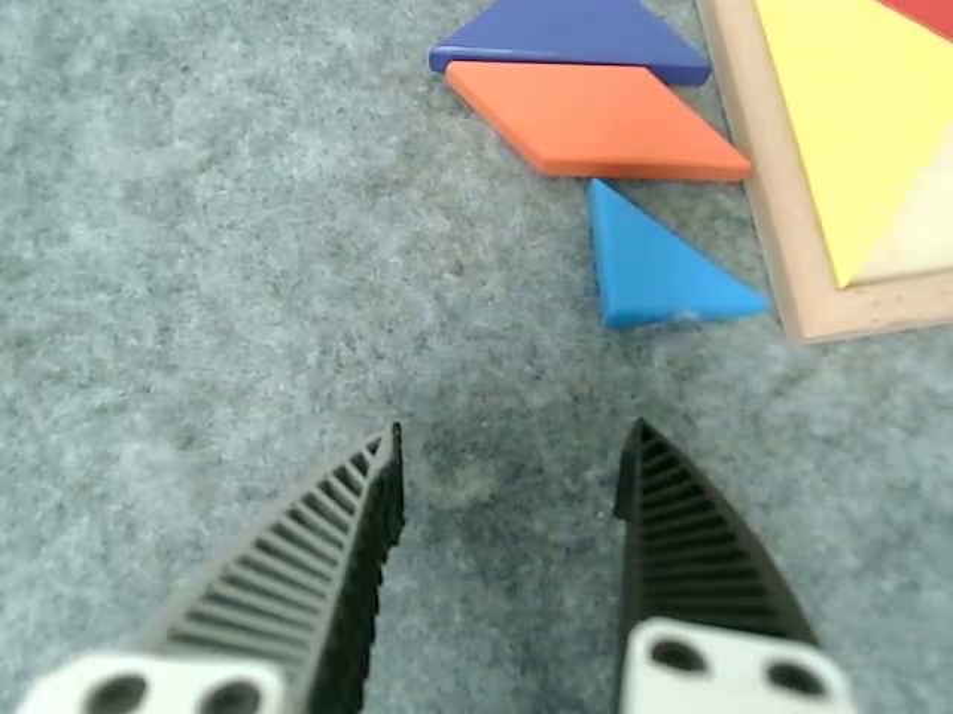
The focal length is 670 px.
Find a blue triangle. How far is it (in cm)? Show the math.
Pixel: (655, 267)
Endpoints: (619, 326), (681, 240)
Apparent span = √((681 - 619)² + (326 - 240)²) = 106 px
Actual span ≈ 2.3 cm
Distance from the camera = focal length × actual span / apparent span = 670 × 2.3 / 106 = 14.5 cm
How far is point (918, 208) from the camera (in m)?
0.152
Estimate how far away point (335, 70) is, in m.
0.170
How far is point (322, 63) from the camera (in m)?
0.171
